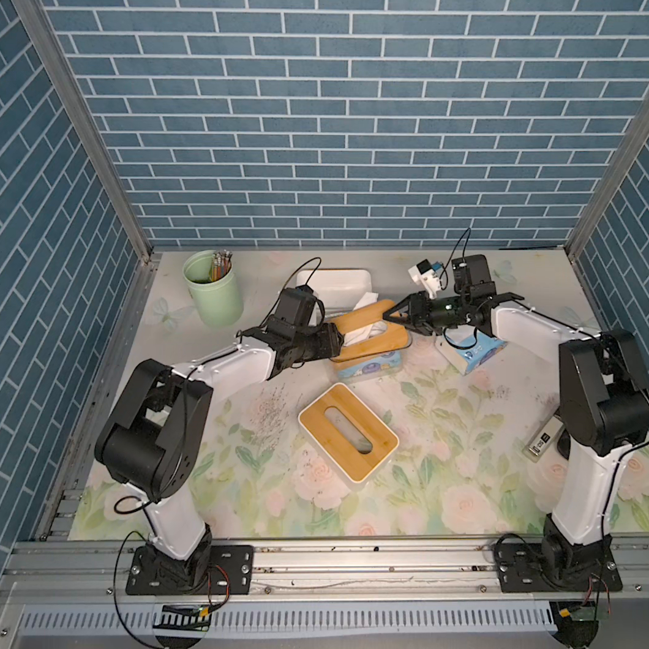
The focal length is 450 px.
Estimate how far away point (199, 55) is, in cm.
87.1
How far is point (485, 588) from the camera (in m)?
0.736
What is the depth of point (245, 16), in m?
0.822
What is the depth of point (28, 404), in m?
0.808
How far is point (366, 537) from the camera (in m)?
0.790
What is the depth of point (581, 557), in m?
0.651
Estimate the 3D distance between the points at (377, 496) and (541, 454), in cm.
32.5
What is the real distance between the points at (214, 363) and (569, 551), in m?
0.569
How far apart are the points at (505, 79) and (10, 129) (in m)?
0.920
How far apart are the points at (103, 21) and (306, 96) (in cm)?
39.0
